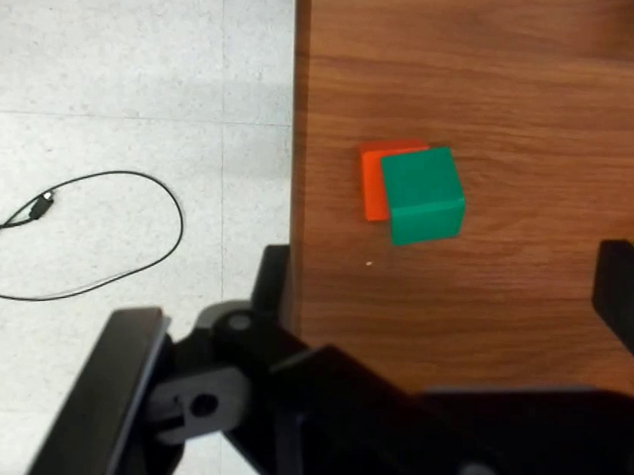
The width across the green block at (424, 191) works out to three centimetres.
